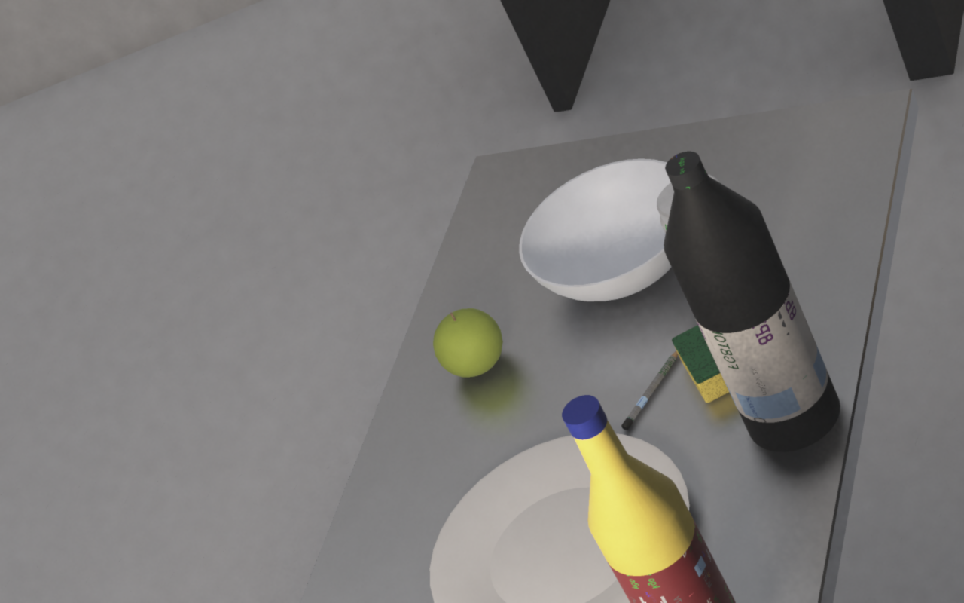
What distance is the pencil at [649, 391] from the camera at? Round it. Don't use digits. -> one hundred ninety-one centimetres
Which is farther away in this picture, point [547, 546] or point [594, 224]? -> point [594, 224]
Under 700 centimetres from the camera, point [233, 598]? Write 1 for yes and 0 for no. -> 1
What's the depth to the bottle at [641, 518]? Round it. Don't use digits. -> one hundred fifty-one centimetres
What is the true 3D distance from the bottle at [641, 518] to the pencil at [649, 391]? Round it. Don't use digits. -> forty-one centimetres
